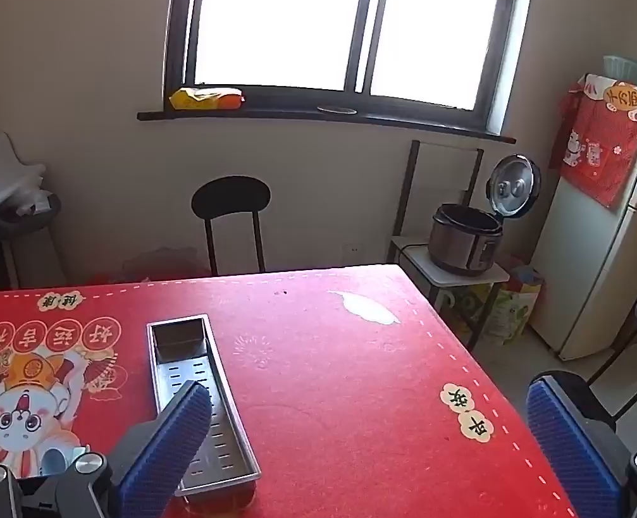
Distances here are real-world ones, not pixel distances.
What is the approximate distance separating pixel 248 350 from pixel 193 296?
172mm

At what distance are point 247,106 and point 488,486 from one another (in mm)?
1321

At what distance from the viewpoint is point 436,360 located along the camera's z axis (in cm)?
59.5

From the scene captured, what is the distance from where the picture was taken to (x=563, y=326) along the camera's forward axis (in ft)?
5.305

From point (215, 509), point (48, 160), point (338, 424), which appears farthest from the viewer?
point (48, 160)

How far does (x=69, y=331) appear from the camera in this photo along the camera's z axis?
560 millimetres

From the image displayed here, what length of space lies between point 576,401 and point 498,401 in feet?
1.997

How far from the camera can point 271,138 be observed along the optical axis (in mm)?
1349

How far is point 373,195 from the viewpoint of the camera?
158.3 cm

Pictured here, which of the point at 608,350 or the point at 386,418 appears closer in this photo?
the point at 386,418

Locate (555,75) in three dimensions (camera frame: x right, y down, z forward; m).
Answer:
(1.110, -0.907, 1.474)

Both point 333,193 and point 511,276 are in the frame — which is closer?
point 333,193

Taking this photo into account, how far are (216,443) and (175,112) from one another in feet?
3.597

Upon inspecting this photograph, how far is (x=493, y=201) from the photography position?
1.524 meters

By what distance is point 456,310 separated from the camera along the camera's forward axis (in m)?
1.751

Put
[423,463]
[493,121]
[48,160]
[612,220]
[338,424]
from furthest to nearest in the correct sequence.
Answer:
[493,121] → [612,220] → [48,160] → [338,424] → [423,463]

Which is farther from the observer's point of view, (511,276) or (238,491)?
(511,276)

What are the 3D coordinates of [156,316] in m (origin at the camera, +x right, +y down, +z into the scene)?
(-0.281, 0.096, 0.626)

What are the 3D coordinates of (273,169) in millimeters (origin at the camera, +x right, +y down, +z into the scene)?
(-169, -328, 1411)

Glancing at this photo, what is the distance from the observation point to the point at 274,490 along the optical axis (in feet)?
1.265

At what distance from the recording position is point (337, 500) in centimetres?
37.9

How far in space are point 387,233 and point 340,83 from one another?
679 millimetres

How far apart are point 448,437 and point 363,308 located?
0.297 m
